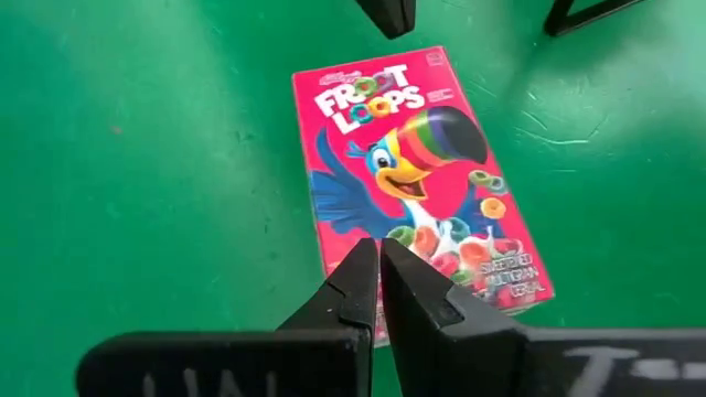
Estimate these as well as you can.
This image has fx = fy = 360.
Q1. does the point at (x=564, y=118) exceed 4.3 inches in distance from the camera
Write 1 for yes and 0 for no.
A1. 1

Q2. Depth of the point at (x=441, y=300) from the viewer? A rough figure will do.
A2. That's 0.07 meters.

